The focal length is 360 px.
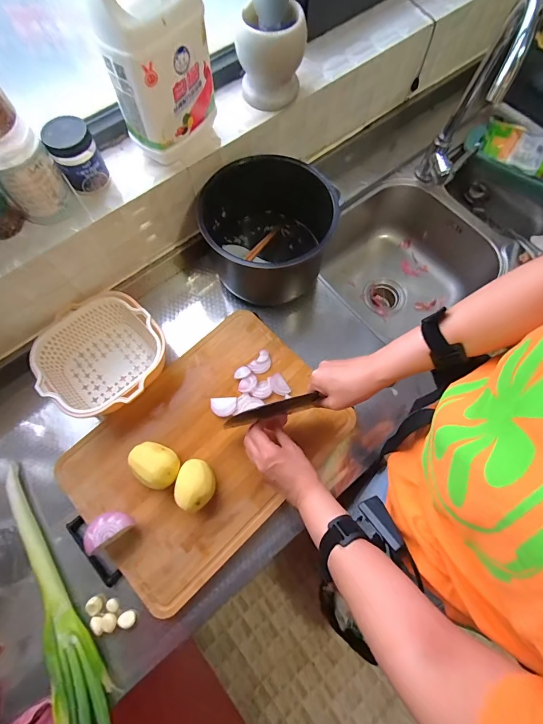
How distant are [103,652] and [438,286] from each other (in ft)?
3.288

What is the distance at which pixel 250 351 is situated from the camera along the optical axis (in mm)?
671

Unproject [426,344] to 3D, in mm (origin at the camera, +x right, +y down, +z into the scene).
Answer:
(181, -20, 418)

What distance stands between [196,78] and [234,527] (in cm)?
68.0

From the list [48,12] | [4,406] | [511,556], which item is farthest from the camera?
[4,406]

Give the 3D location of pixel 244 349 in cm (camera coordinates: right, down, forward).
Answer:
(-5.1, -2.3, 67.3)

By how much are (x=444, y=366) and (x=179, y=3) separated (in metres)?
0.539

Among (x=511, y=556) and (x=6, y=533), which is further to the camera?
(x=6, y=533)

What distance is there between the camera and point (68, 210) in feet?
1.850

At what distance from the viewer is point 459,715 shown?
0.847 ft

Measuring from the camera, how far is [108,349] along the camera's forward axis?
682mm

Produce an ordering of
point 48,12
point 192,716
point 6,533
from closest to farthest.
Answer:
point 48,12 → point 6,533 → point 192,716

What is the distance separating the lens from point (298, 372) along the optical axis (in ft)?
2.142

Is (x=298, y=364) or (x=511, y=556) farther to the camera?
(x=298, y=364)

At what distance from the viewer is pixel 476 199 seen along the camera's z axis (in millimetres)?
993

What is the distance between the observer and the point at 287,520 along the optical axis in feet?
1.957

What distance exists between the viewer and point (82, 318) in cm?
66.3

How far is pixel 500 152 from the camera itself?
0.883 m

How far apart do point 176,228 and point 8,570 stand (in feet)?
2.239

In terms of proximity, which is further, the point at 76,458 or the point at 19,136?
the point at 76,458

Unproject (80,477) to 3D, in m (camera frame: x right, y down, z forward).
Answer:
(-0.319, 0.194, 0.596)

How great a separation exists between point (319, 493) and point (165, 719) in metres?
0.785

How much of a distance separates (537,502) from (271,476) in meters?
0.356
